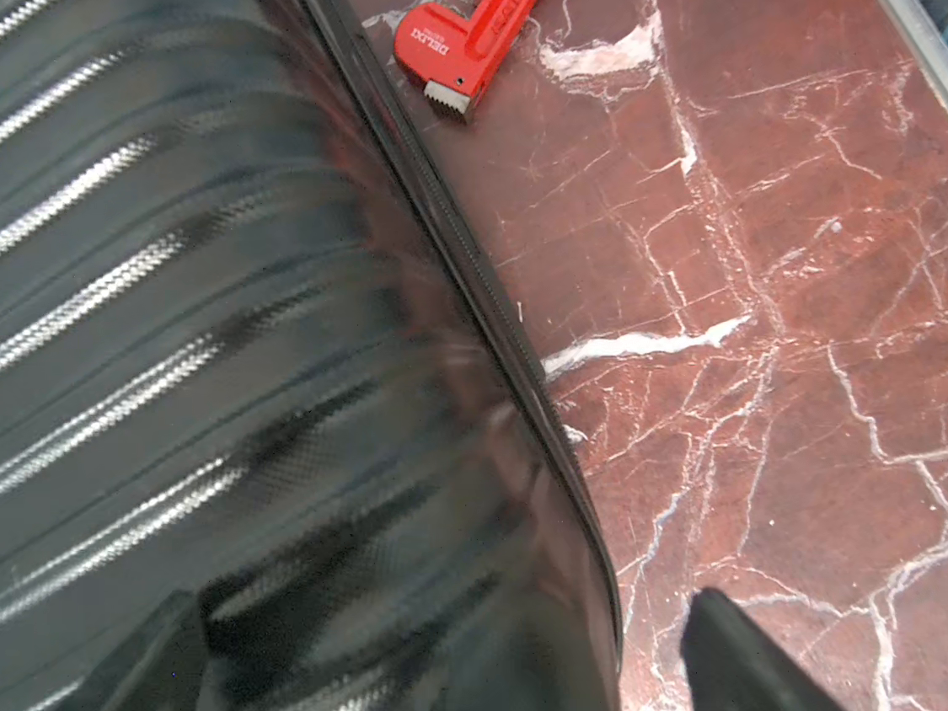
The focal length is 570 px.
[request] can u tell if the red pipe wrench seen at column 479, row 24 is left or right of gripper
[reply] right
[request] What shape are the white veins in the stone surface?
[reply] They are irregular, jagged, branching lines.
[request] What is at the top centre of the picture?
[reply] A red wrench
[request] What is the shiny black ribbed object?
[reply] A padded case or bag
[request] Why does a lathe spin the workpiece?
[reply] It spins the workpiece so a cutting tool can shape it evenly all the way around.
